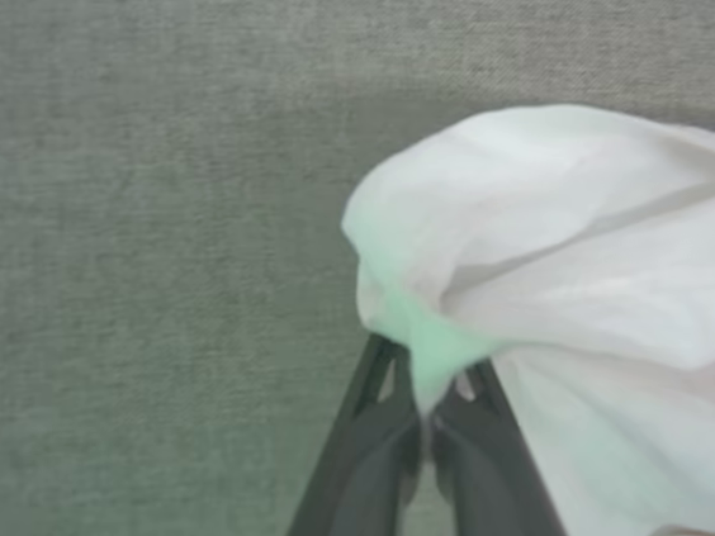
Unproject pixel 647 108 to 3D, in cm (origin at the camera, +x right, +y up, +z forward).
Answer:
(7.3, 4.1, 14.8)

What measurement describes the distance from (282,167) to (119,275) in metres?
0.042

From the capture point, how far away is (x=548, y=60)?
14.8cm

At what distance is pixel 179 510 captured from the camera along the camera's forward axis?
0.143m

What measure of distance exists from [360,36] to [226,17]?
0.031 meters

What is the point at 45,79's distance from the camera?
0.467 feet

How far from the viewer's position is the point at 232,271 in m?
0.143

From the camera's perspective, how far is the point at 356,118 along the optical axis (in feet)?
0.476

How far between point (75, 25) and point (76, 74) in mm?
11

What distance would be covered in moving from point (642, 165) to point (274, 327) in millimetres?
88

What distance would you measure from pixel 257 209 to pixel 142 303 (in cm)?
3.1

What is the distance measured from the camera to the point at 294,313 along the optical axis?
14.3 cm

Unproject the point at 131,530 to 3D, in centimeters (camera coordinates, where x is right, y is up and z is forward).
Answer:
(-4.7, -5.5, 14.3)

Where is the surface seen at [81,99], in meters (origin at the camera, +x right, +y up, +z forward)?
(-0.061, 0.038, 0.142)

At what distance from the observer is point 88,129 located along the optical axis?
0.142m

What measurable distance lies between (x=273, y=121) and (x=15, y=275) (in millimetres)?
63

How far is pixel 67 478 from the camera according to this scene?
0.464ft

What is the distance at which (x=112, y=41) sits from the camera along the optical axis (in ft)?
0.470
